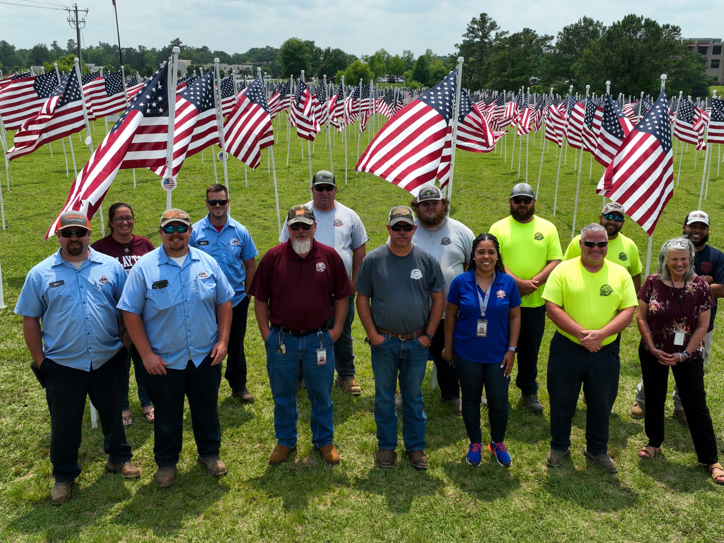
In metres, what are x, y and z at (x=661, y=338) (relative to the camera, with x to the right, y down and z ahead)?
(2.84, 0.63, 5.23)

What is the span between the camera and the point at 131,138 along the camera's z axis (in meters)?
6.00

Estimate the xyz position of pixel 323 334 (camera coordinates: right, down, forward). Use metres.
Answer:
(-0.36, 0.59, 5.24)

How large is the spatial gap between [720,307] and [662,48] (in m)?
72.5

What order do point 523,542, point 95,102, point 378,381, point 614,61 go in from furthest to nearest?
1. point 614,61
2. point 95,102
3. point 378,381
4. point 523,542

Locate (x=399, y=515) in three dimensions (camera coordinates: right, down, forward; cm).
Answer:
(33, 211, 482)

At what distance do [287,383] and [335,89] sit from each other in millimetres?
26055

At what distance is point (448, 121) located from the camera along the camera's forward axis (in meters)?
7.22

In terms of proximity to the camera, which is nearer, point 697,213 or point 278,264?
point 278,264

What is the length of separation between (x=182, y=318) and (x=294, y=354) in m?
1.06

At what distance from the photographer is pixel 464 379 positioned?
211 inches

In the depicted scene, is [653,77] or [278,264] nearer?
[278,264]

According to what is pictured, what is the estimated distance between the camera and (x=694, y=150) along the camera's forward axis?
37708mm

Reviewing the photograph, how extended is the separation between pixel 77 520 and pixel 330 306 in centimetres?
276

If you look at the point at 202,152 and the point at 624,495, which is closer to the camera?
the point at 624,495

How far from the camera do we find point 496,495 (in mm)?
5061

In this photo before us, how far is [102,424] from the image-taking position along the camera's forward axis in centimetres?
520

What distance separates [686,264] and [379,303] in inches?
112

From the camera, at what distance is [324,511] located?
4876mm

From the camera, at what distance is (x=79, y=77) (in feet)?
32.9

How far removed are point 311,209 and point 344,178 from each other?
19413 millimetres

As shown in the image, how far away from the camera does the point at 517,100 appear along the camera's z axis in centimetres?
4696

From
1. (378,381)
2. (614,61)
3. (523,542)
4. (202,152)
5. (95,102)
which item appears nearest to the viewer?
(523,542)
